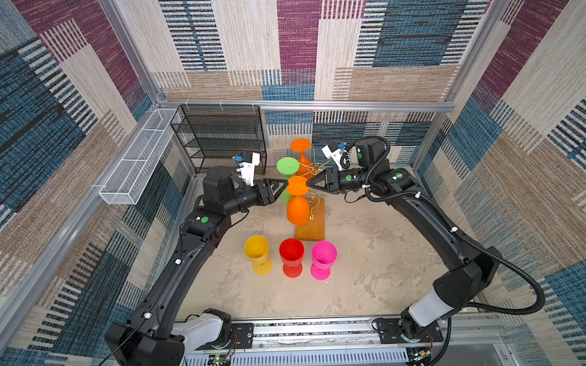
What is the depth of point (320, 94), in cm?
96.5
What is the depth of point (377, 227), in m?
1.008
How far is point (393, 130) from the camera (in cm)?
111.6
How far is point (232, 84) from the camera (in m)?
0.913
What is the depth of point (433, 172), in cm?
111.9
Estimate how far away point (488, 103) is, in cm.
79.1
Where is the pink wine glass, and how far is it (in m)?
(324, 253), 0.811 m
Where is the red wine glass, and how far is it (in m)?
(291, 256), 0.750 m
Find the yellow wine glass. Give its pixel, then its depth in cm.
(254, 249), 80.6 cm
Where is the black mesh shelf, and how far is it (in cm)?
(218, 134), 111.0 cm
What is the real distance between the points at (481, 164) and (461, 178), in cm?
11.8
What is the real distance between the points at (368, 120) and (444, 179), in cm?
43.5
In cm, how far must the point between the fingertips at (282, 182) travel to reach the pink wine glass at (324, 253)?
31.4
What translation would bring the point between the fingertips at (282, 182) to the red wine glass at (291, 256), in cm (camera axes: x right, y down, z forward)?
2.6, 23.6, 7.6
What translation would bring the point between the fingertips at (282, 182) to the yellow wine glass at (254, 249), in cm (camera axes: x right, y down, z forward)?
-10.5, 22.6, 13.3
